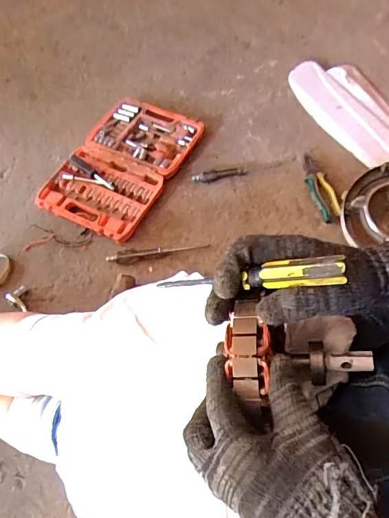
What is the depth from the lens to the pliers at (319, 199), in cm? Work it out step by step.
Edge pixels: (303, 156), (336, 220)
Real size across the view ~ 16.2 cm
Apparent size = sqrt((336 - 303)**2 + (220 - 156)**2) = 72 px
Focal length ~ 410 px
Depth = focal length * real size / apparent size = 410 * 16.2 / 72 = 92.2 cm
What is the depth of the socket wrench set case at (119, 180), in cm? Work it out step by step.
Edge pixels: (160, 107), (77, 224)
Real size across the view ~ 33.1 cm
Apparent size = sqrt((160 - 77)**2 + (224 - 107)**2) = 143 px
Depth = focal length * real size / apparent size = 410 * 33.1 / 143 = 94.9 cm
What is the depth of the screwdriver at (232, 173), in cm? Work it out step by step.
Edge pixels: (193, 182), (281, 161)
Real size across the view ~ 21.0 cm
Apparent size = sqrt((281 - 193)**2 + (182 - 161)**2) = 90 px
Depth = focal length * real size / apparent size = 410 * 21.0 / 90 = 95.7 cm
